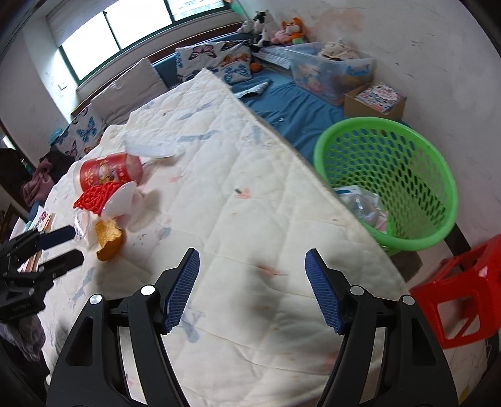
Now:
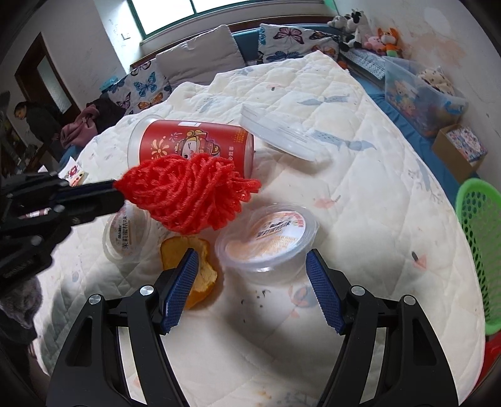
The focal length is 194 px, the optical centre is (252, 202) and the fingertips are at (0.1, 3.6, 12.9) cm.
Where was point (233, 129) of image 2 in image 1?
[120, 154]
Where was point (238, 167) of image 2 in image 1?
[125, 173]
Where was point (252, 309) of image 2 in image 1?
[138, 246]
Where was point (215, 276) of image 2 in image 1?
[119, 233]
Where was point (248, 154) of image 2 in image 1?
[132, 166]
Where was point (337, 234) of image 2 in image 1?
[180, 193]
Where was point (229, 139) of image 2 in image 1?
[119, 160]
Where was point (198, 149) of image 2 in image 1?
[106, 170]
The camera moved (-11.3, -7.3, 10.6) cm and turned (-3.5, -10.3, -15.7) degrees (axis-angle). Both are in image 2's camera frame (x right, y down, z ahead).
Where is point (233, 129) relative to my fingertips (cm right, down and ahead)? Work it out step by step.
In image 1: (120, 154)
Lens distortion: too large to triangulate
Depth by eye ≈ 16.3 cm
Right of the camera ≈ -1.6 cm
Down from the camera ≈ -6.5 cm
Offset = (right, down, depth) − fingertips = (-1.6, -6.5, 16.3) − (0.1, 3.6, 12.9) = (-1.7, -10.1, 3.4) cm
If I closed now, would that point be between the fingertips? no
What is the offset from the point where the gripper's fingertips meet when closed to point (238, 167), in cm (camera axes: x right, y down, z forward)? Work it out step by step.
In image 1: (125, 173)
Lens distortion: too large to triangulate
Depth by eye ≈ 16.0 cm
Right of the camera = (x − centre x) × depth ÷ focal length = (238 − 252) × 16.0 ÷ 194 = -1.2 cm
Down from the camera = (y − centre y) × depth ÷ focal length = (167 − 202) × 16.0 ÷ 194 = -2.9 cm
Offset = (right, down, depth) − fingertips = (-1.2, -2.9, 16.0) − (0.1, 3.6, 12.9) = (-1.3, -6.5, 3.1) cm
If I closed now, would that point be between the fingertips? no
